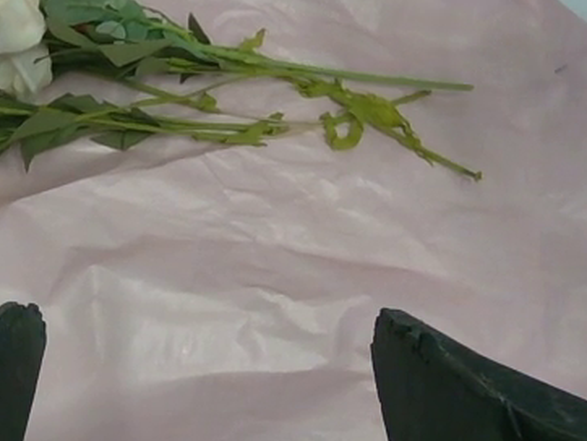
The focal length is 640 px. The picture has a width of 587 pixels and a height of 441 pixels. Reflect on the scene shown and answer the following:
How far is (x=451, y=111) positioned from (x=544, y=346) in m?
0.19

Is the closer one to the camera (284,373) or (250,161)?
(284,373)

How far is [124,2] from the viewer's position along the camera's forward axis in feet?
1.25

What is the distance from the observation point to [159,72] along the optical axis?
0.41 m

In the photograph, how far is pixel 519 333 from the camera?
451 mm

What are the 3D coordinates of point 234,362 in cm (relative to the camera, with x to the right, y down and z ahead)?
(-3.4, 8.0, 35.5)

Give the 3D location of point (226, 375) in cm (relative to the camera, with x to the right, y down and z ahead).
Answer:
(-3.8, 8.6, 35.0)

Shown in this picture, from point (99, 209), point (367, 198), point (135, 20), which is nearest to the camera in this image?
point (99, 209)

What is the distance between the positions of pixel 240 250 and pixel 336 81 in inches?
6.26

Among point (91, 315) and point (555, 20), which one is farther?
point (555, 20)

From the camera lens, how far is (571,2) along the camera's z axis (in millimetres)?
633

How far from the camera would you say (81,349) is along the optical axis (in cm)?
32.4

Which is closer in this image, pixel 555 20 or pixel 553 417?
pixel 553 417

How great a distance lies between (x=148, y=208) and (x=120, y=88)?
85 millimetres

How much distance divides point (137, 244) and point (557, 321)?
0.30m

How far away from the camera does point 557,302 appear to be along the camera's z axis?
472 mm

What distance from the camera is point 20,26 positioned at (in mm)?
309

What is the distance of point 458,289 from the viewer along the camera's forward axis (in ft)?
1.47

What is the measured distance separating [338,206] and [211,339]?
0.440 ft

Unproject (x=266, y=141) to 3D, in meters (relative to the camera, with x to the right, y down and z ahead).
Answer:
(-0.019, -0.053, 0.432)

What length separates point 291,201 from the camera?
42.2 cm

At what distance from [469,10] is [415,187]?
0.18 m

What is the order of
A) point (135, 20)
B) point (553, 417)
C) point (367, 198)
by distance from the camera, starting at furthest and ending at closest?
1. point (367, 198)
2. point (135, 20)
3. point (553, 417)
